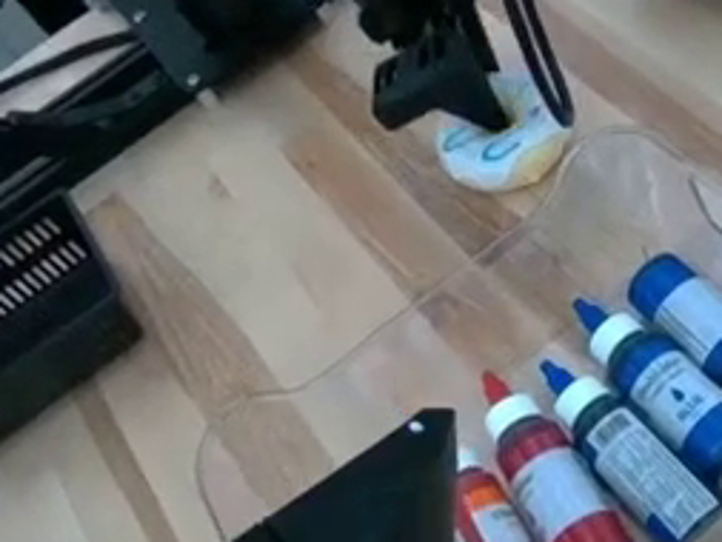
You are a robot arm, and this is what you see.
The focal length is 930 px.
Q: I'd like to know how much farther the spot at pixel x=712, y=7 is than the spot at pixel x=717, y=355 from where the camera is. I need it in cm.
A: 16.9
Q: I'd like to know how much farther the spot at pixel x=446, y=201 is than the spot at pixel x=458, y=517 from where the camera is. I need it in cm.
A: 15.4
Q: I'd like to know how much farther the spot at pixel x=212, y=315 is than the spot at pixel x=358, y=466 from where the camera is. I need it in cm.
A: 51.4
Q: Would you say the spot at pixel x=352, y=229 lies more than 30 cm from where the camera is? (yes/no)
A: Yes
